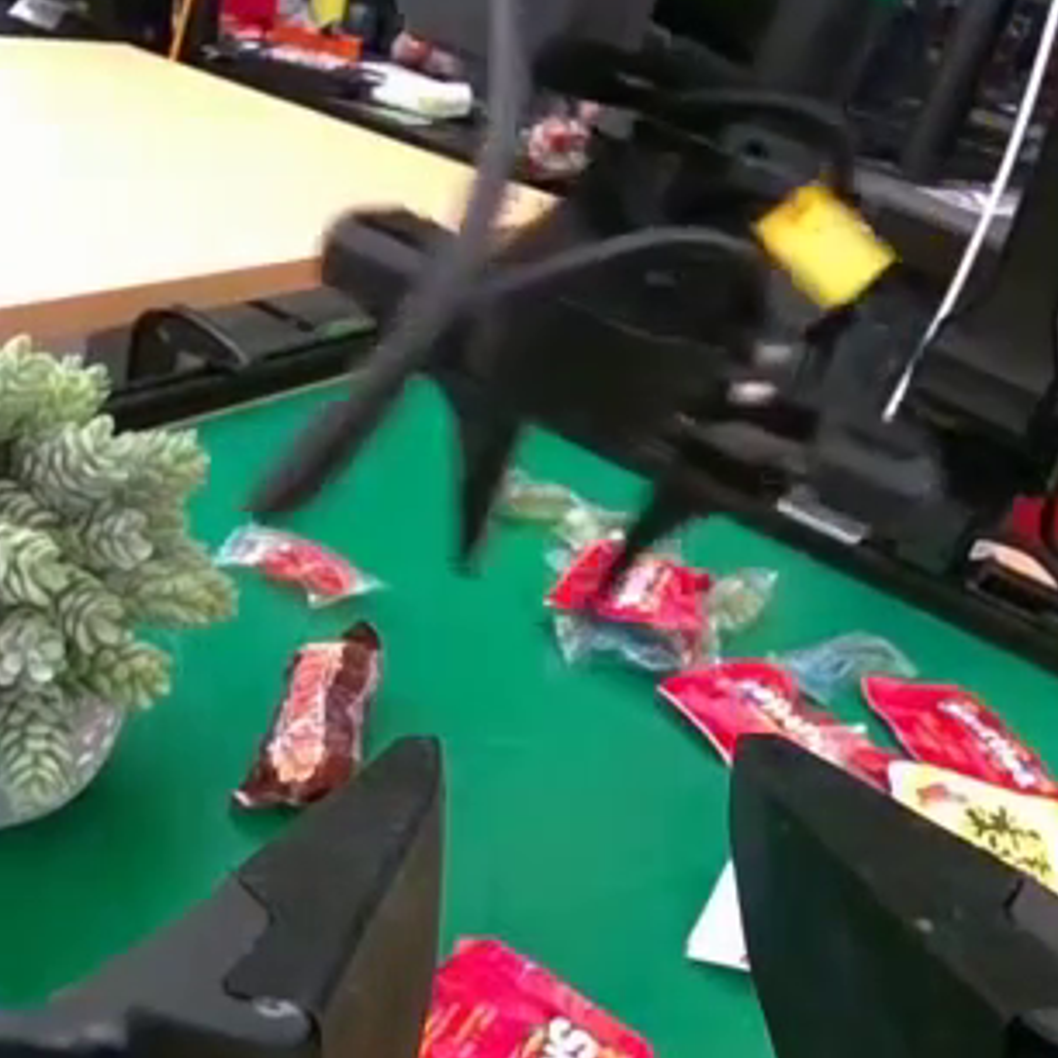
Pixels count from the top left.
[INFO] distance from the red candy packet at (734, 700) to the brown candy bar at (312, 748) (cm): 20.0
[INFO] the brown candy bar grasp width (cm): 3.3
